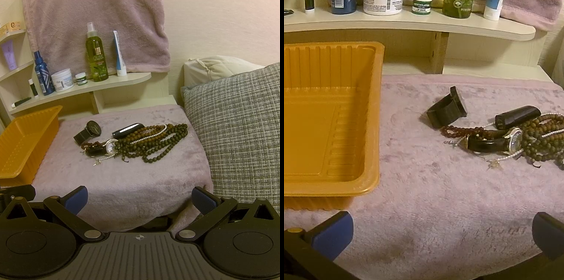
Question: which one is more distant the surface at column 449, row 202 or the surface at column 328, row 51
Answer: The surface at column 328, row 51

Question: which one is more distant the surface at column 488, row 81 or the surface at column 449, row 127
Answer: The surface at column 488, row 81

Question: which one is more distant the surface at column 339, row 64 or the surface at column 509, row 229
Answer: The surface at column 339, row 64

